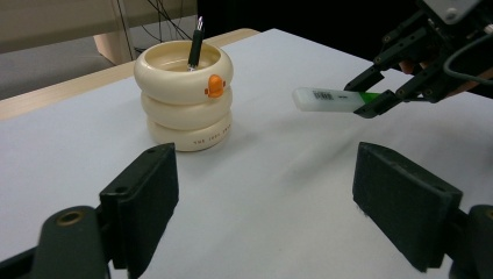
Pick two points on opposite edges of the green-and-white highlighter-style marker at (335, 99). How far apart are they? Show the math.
Physical span ≈ 2.0 cm
Edge pixels: (335, 91), (335, 111)
Apparent span = 111 - 91 = 20 px
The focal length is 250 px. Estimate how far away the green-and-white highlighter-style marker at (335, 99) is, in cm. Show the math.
Depth = focal length * physical span / apparent span = 250 * 2.0 / 20 = 25.0 cm
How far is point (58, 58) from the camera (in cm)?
192.6
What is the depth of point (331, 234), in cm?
22.4
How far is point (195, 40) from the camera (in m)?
0.274
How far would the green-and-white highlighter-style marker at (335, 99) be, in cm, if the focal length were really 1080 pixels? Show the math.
Depth = focal length * physical span / apparent span = 1080 * 2.0 / 20 = 108.0 cm
